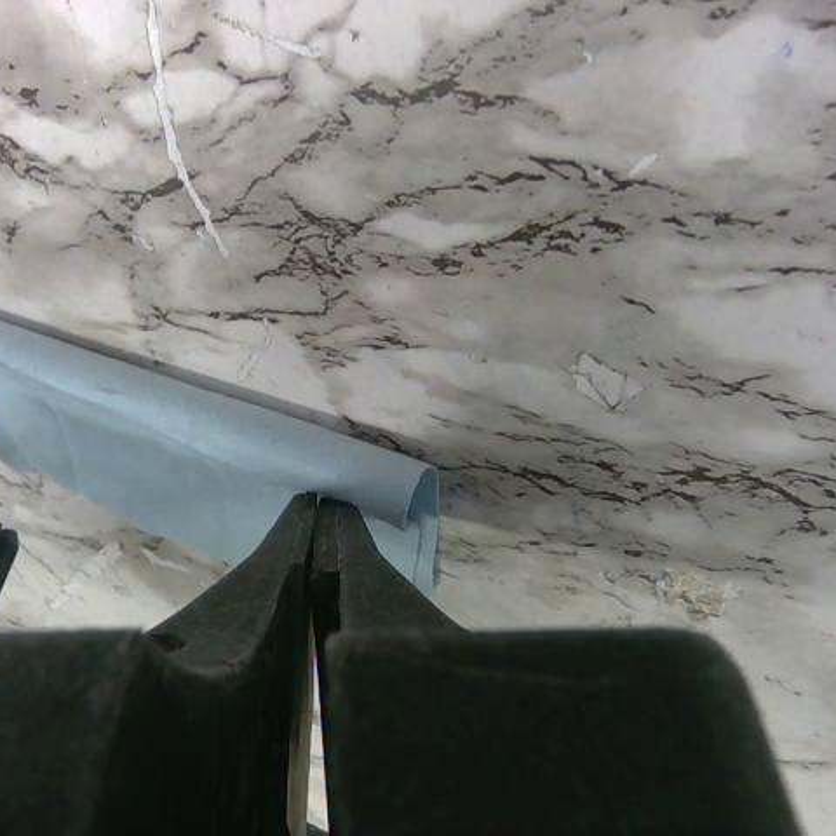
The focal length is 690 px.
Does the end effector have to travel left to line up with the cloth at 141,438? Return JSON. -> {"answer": true}
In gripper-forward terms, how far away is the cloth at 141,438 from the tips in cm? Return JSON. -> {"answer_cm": 2.9}
